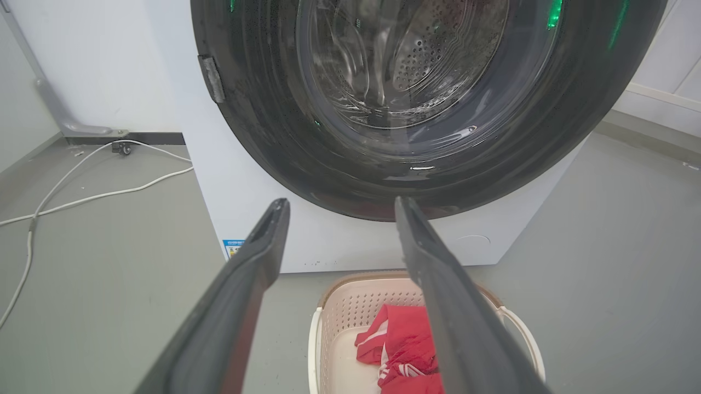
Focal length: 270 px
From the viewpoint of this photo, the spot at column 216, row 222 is 18.5 in away.
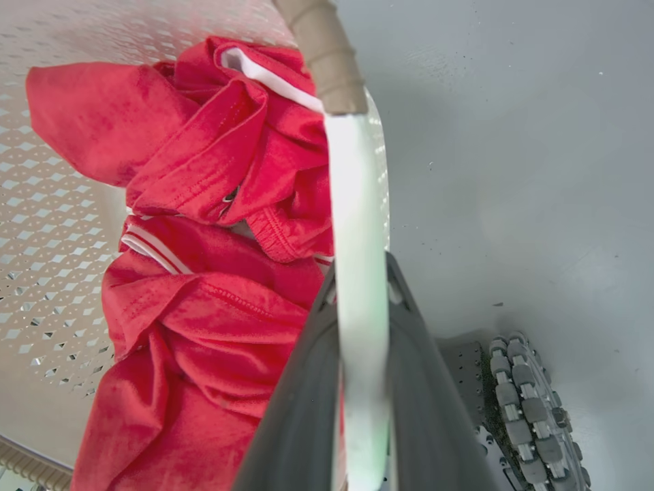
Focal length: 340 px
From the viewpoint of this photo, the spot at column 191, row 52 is 7.4 in away.
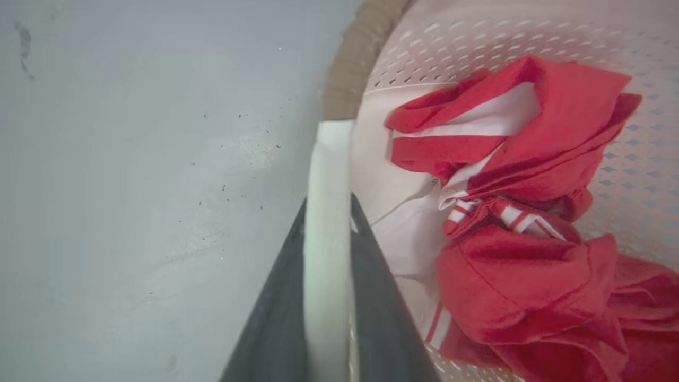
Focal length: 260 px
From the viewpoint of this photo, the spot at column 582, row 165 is 7.2 in away.
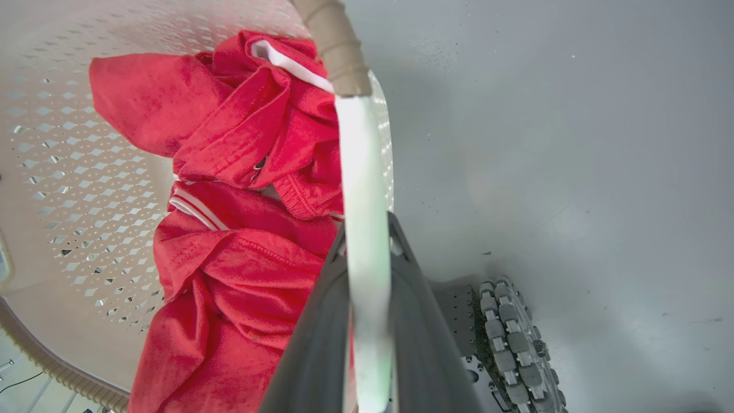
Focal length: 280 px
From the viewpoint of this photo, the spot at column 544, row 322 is 17.4 in away.
